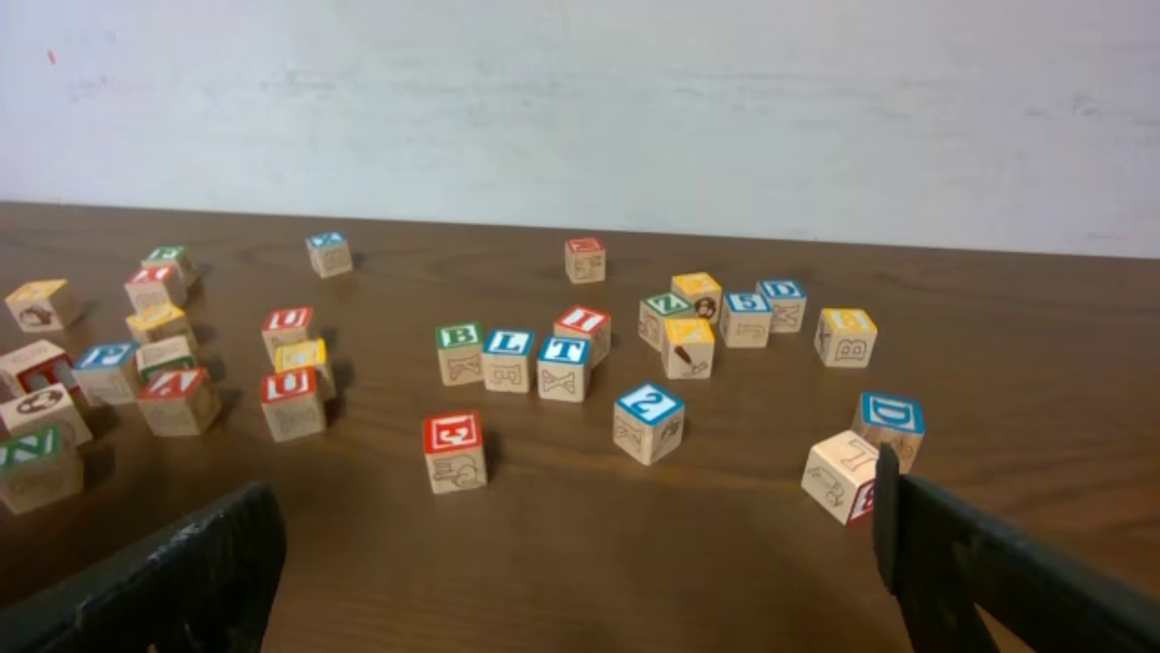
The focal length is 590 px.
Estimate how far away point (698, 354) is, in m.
0.393
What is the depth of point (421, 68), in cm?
56.9
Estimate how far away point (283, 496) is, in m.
0.316
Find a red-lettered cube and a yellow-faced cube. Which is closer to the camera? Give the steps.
Red-lettered cube: pixel (292, 401), depth ≈ 34.1 cm
Yellow-faced cube: pixel (843, 338), depth ≈ 40.3 cm
Comparison: 34.1 < 40.3
Answer: red-lettered cube
